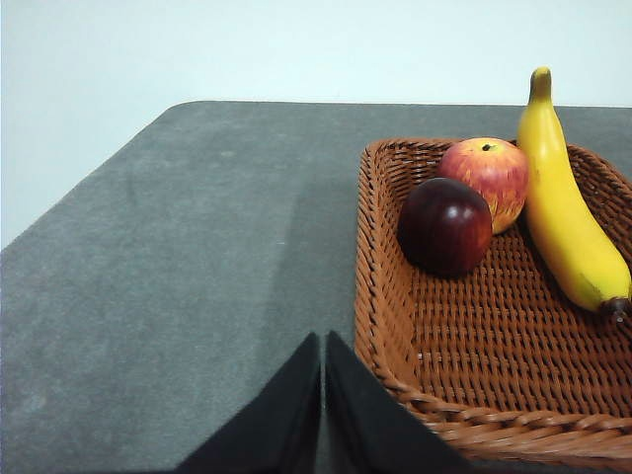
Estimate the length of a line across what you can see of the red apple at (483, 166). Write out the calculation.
Physical span ≈ 6.8 cm
Edge pixels: (459, 142), (521, 206)
Span in pixels = √((521 − 459)² + (206 − 142)²) = 89 px
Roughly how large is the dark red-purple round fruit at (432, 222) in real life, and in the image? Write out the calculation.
Physical span ≈ 6.2 cm
Edge pixels: (401, 212), (490, 241)
Span in pixels = √((490 − 401)² + (241 − 212)²) = 94 px
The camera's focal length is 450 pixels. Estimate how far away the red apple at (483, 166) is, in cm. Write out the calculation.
Distance from the camera = focal length × physical span ÷ span in pixels = 450 × 6.8 ÷ 89 = 34.4 cm
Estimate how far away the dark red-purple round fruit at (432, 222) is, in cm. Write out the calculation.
Distance from the camera = focal length × physical span ÷ span in pixels = 450 × 6.2 ÷ 94 = 29.7 cm
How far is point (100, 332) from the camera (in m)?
0.283
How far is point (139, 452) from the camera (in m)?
0.216
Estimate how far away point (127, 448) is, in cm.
21.8
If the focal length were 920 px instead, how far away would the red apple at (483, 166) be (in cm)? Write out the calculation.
Distance from the camera = focal length × physical span ÷ span in pixels = 920 × 6.8 ÷ 89 = 70.3 cm
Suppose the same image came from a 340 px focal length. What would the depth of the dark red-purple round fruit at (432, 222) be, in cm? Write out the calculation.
Distance from the camera = focal length × physical span ÷ span in pixels = 340 × 6.2 ÷ 94 = 22.4 cm
